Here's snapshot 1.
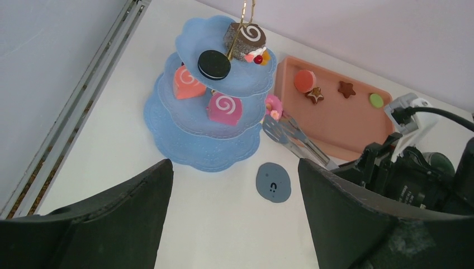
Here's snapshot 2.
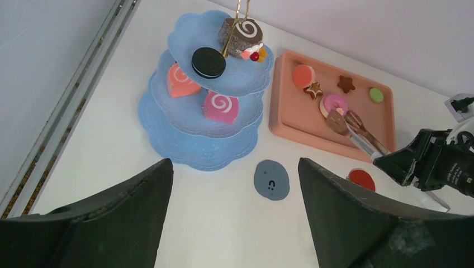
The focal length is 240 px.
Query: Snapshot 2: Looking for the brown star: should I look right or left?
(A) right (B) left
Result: (A)
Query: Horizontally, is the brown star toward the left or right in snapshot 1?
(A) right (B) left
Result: (A)
